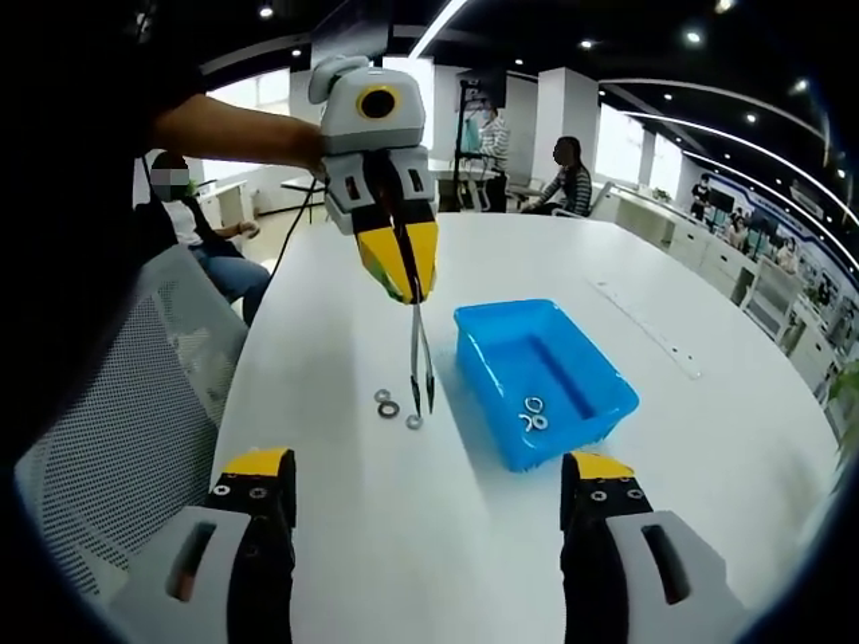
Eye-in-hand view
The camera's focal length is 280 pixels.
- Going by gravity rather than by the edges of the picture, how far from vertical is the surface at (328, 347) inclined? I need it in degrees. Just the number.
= 90
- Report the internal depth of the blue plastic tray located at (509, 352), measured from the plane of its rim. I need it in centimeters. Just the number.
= 5.0
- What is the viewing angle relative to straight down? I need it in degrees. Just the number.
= 54
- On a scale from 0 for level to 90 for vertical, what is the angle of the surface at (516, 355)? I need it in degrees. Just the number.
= 2
